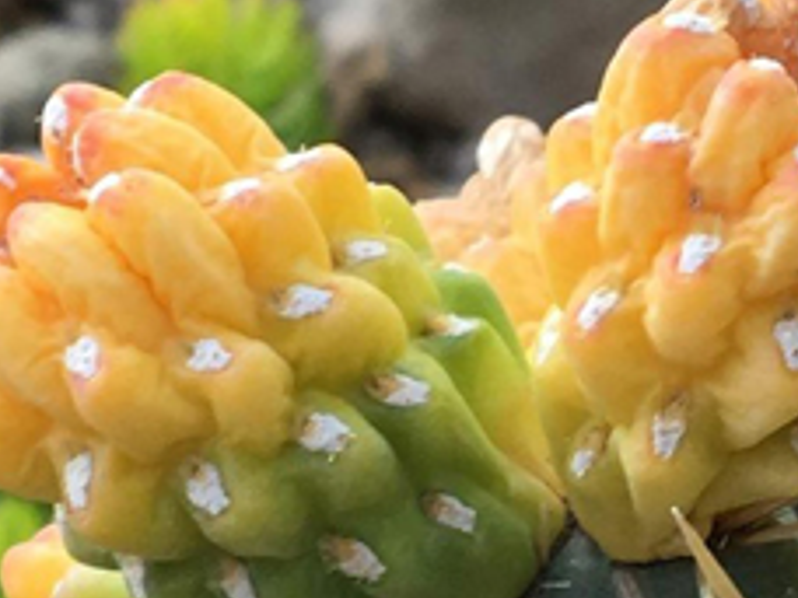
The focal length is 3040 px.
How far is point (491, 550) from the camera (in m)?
0.15
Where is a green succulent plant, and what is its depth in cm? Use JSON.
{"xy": [232, 47], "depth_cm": 28.7}
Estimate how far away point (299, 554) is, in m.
0.14
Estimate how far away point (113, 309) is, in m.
0.14
